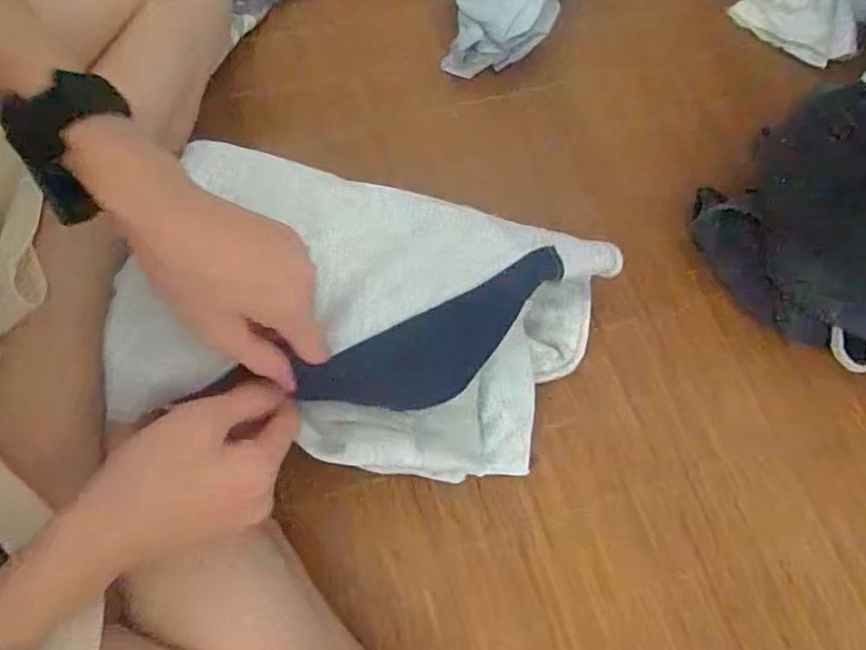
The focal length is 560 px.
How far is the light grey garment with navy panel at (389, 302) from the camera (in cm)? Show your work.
Endpoints: (125, 263), (566, 377)
Actual span ≈ 32.9 cm
Apparent span = sqrt((566 - 125)^2 + (377 - 263)^2) = 455 px
Depth = focal length * actual span / apparent span = 560 * 32.9 / 455 = 40.5 cm
